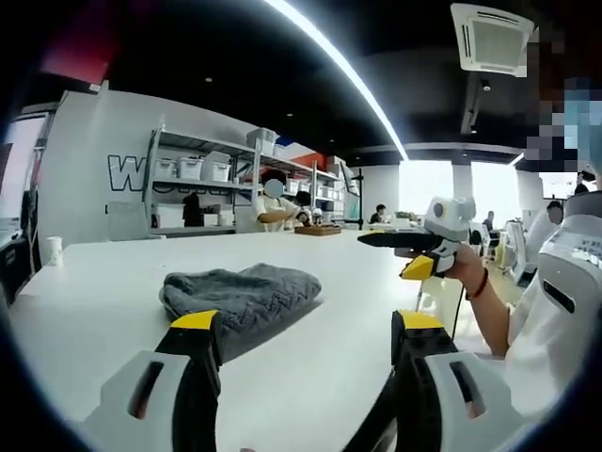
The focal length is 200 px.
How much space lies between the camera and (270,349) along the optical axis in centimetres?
20.8

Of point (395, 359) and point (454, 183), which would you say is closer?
point (395, 359)

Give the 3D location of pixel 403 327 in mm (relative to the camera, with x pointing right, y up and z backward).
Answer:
(50, -51, -81)

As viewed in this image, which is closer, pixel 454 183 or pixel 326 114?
pixel 326 114

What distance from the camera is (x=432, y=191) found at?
15.597 ft

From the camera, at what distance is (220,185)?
2.311m

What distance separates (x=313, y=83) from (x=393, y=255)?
9.072 ft

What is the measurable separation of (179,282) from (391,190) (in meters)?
5.844

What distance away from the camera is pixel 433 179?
4735mm

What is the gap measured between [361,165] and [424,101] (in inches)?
125.63

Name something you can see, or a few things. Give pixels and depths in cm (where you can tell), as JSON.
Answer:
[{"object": "white bench", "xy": [94, 301]}, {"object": "grey towel", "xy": [243, 294], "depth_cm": 25.3}]

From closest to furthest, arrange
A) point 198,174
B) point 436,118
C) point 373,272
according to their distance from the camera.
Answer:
point 373,272, point 198,174, point 436,118

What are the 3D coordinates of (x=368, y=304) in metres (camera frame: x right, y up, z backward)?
(0.122, -0.149, -0.343)

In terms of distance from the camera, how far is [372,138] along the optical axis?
439.5cm

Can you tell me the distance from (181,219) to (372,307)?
8.288 feet

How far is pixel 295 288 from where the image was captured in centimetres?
31.0

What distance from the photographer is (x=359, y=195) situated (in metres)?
2.365

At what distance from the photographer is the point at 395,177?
5.248m
